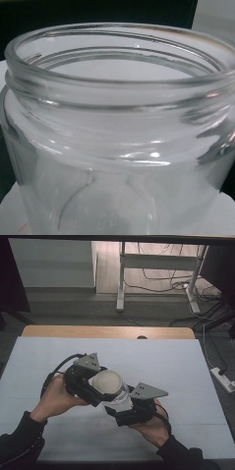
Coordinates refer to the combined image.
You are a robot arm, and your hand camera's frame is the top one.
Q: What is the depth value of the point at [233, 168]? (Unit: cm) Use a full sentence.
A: From the lens, the point at [233, 168] is about 8.4 centimetres away.
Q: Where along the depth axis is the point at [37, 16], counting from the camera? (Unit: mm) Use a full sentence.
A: The camera is separated from the point at [37, 16] by 839 millimetres.
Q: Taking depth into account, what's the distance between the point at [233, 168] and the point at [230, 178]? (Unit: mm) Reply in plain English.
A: Straight-line distance, the point at [233, 168] to the point at [230, 178]: 5 millimetres.
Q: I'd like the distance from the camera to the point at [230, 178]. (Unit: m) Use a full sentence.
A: The point at [230, 178] sits 0.086 metres from the camera.
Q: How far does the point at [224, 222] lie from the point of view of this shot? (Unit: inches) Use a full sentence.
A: The camera sees the point at [224, 222] at a depth of 7.5 inches.
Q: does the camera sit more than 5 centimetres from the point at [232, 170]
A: Yes.
